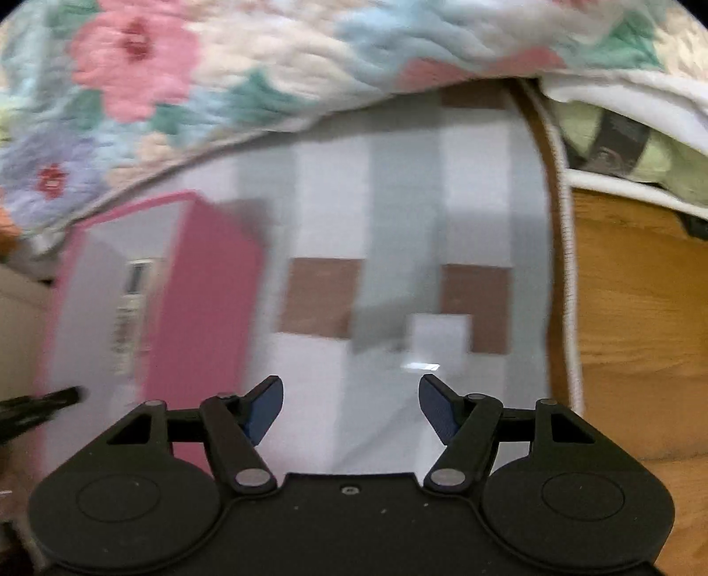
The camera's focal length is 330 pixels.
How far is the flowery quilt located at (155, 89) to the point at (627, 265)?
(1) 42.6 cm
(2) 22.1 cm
1
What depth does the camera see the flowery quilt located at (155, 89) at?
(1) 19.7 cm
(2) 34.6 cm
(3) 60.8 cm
1
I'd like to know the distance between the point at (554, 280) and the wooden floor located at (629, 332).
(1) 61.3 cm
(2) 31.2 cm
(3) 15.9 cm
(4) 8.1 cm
4
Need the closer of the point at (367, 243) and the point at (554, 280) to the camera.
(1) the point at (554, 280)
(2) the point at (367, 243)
1
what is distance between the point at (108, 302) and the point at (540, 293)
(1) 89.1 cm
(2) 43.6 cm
2
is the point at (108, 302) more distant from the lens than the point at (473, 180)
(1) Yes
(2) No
1
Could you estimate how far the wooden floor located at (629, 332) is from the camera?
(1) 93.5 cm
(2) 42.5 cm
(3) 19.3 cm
3
